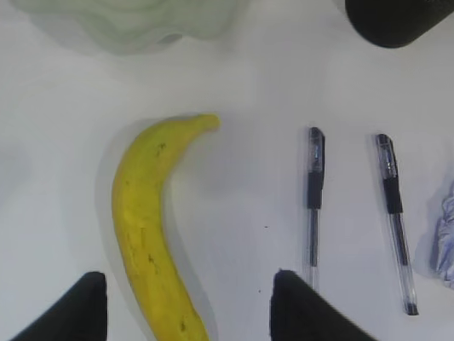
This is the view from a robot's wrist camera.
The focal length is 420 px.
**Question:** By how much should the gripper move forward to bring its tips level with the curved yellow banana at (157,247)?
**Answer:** around 14.6 centimeters

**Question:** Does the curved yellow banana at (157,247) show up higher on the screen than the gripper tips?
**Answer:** yes

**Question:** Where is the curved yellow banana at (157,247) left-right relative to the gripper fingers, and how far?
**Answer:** left 1.9 centimeters

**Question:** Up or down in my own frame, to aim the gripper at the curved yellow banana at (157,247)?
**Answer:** down

